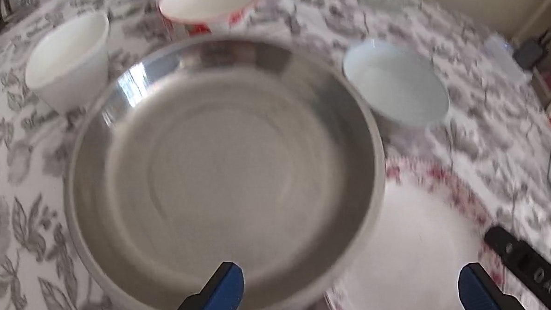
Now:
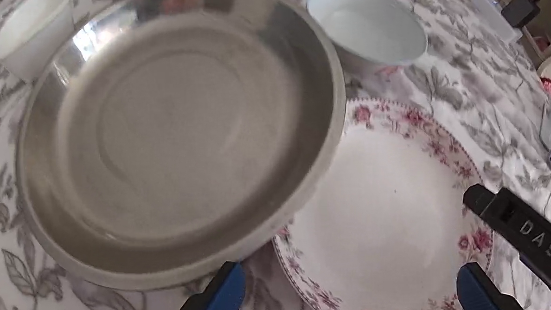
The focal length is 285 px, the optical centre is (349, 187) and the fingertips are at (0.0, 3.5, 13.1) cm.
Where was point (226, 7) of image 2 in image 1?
[268, 66]
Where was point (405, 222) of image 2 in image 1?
[429, 267]
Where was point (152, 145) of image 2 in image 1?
[205, 197]
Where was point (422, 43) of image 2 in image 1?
[445, 102]
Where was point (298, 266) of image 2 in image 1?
[341, 307]
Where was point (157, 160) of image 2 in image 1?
[211, 212]
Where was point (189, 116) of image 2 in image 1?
[240, 172]
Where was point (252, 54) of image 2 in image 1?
[294, 113]
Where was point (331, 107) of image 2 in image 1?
[373, 174]
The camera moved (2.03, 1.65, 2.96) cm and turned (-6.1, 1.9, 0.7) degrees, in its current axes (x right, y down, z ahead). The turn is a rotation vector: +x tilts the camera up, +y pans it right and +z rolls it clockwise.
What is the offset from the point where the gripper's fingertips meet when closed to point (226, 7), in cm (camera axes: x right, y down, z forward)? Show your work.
Match in image 1: (268, 66)
Lens distortion: too large to triangulate
Depth by eye ~ 18.4 cm
Right of the camera ~ -10.1 cm
Down from the camera ~ -14.8 cm
From the fingertips = (right, down, depth) - fingertips = (-10.1, -14.8, 18.4) - (0.0, 3.5, 13.1) = (-10.1, -18.3, 5.3) cm
Would closing now pinch that exact spot? no
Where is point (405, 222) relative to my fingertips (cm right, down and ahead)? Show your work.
Match in image 1: (429, 267)
Lens distortion: too large to triangulate
Depth by eye ~ 21.9 cm
Right of the camera = (x - centre x) * depth / focal length = (405 - 349) * 21.9 / 285 = 4.3 cm
Down from the camera = (y - centre y) * depth / focal length = (222 - 187) * 21.9 / 285 = 2.7 cm
From the fingertips = (right, down, depth) - fingertips = (4.3, 2.7, 21.9) - (0.0, 3.5, 13.1) = (4.3, -0.8, 8.8) cm
Would closing now pinch that exact spot? no
